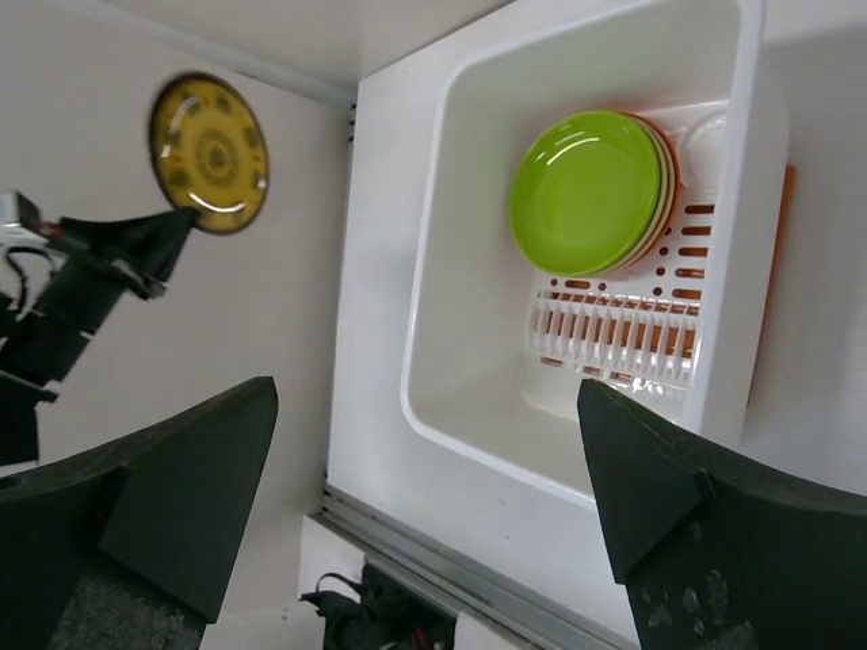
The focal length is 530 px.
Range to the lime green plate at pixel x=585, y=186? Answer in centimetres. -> Its depth is about 48.1 cm.
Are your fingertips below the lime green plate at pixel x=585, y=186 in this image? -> Yes.
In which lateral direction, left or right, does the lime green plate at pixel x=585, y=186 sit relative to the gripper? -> Right, that's it.
